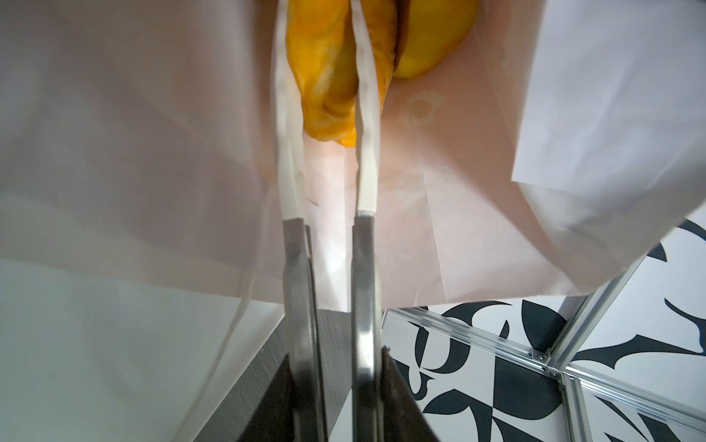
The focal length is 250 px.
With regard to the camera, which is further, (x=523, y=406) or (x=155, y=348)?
(x=523, y=406)

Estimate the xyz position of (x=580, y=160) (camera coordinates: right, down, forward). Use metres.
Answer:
(0.082, -0.020, 0.083)

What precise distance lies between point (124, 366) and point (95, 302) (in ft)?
0.139

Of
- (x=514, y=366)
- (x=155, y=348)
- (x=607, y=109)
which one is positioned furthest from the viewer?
(x=514, y=366)

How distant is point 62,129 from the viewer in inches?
3.86

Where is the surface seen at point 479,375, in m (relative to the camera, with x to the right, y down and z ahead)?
(0.361, 0.357, 0.620)

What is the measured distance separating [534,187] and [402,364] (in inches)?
26.52

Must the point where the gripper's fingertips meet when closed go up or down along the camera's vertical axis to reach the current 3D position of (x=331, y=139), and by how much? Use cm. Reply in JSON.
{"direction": "up", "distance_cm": 9.1}

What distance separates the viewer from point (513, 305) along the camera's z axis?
1.976 ft

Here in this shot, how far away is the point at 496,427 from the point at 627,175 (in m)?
0.680

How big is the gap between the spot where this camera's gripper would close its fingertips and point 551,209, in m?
0.108

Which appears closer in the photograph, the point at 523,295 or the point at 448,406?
the point at 523,295

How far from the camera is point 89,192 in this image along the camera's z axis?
0.109 m

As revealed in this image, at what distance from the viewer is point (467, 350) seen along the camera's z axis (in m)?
0.673

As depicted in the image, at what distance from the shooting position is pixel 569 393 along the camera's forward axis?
1.830ft

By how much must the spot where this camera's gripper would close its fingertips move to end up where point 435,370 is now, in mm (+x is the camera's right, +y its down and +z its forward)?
(257, 305, 546)

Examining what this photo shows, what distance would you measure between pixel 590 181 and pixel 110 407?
243 millimetres

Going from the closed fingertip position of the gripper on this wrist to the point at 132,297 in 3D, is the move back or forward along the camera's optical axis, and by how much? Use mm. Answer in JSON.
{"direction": "forward", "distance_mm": 39}

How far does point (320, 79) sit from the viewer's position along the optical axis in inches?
4.10

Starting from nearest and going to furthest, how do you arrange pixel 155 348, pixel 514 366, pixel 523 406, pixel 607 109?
pixel 607 109, pixel 155 348, pixel 523 406, pixel 514 366

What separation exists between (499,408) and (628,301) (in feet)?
1.080

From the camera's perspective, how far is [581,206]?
0.095 meters

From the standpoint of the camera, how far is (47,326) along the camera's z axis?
0.106 m

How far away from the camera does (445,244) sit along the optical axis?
0.439ft

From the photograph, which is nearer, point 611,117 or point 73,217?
point 611,117

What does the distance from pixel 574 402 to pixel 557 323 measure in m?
0.156

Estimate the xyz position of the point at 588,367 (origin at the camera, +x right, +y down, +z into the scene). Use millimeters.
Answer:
(591, 314, 578)
